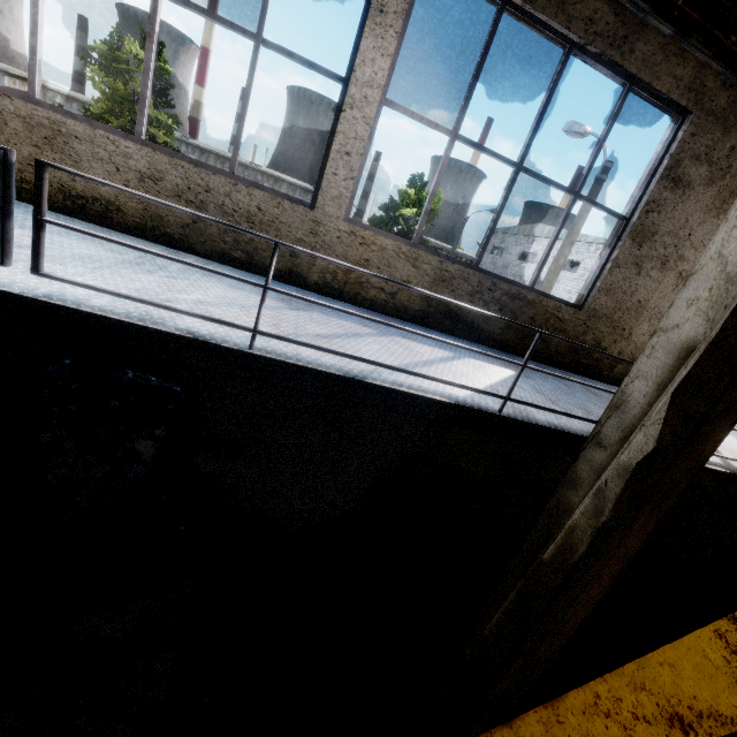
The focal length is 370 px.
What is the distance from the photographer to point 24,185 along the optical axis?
12.2ft

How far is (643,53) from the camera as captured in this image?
166 inches

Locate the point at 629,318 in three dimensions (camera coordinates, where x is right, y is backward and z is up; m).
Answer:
(3.96, -5.60, 0.76)

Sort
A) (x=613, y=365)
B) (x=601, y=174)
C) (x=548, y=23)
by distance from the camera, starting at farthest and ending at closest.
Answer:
(x=601, y=174)
(x=613, y=365)
(x=548, y=23)

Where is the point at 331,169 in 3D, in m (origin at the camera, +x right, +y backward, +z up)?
(-0.42, -4.12, 2.22)

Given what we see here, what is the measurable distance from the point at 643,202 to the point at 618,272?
36.4 inches

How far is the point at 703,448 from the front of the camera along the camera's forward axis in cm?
242

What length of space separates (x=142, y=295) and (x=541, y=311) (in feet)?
16.1

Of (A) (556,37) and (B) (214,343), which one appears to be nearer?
(B) (214,343)

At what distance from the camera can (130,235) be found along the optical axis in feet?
13.2

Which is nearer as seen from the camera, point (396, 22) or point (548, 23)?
point (396, 22)

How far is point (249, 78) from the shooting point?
3.74 meters

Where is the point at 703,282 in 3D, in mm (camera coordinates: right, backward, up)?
(2124, -2340, 545)

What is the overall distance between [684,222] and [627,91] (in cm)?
198

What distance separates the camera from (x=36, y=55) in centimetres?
341

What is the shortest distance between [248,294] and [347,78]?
256cm

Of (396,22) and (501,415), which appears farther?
(396,22)

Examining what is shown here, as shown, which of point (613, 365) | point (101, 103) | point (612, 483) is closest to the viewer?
point (612, 483)

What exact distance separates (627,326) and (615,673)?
518 centimetres

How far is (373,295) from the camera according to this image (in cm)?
477

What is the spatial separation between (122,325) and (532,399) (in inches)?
130

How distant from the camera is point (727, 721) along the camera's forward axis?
1455 millimetres

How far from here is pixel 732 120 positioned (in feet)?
15.4
